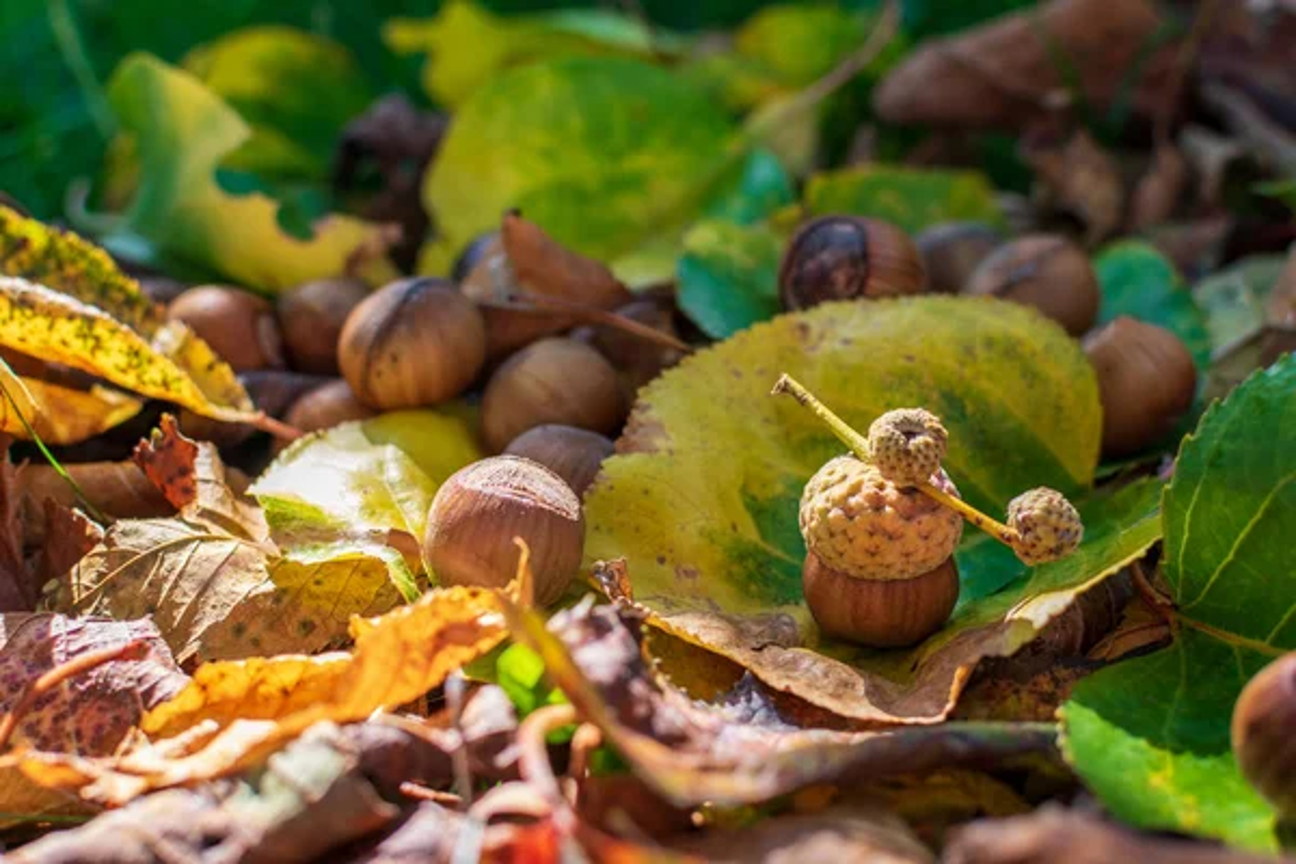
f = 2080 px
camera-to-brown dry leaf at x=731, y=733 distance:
20.1 centimetres.
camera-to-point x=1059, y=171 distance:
34.7 centimetres.
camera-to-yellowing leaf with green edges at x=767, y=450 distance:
24.6 centimetres.
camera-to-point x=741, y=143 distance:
34.8 centimetres.
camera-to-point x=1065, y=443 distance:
25.3 centimetres.
